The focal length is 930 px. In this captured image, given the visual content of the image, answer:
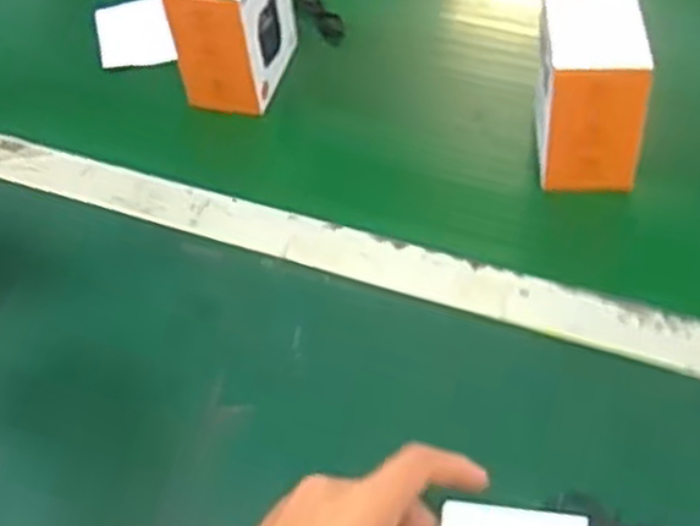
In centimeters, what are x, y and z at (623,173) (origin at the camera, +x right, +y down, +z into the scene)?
(18.5, -6.1, 62.0)

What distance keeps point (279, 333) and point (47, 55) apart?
1.255 ft

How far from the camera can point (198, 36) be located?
0.680 m

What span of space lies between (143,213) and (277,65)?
18.7cm

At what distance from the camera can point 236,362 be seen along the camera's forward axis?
0.576 meters

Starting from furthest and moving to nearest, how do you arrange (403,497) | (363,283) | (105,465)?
(363,283), (105,465), (403,497)

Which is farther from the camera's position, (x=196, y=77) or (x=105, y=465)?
(x=196, y=77)

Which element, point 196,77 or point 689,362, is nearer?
point 689,362

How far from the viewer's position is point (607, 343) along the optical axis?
56.9 cm

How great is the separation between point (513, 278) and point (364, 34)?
0.304 m

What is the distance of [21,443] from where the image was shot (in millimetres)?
553

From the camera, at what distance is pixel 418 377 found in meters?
0.569

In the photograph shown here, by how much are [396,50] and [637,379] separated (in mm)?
371

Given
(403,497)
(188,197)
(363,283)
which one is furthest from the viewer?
(188,197)

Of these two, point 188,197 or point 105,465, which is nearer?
point 105,465

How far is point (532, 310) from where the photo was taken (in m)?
0.587

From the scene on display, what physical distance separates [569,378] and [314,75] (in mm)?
371

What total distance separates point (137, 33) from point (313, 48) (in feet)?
0.516

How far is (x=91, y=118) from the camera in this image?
78.6 cm

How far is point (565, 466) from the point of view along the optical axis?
546mm

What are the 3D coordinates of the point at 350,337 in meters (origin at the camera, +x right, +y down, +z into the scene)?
(0.000, 0.046, 0.584)

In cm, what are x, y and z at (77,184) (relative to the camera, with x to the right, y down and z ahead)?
(-20.1, -5.8, 68.5)

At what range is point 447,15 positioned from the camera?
0.792 metres
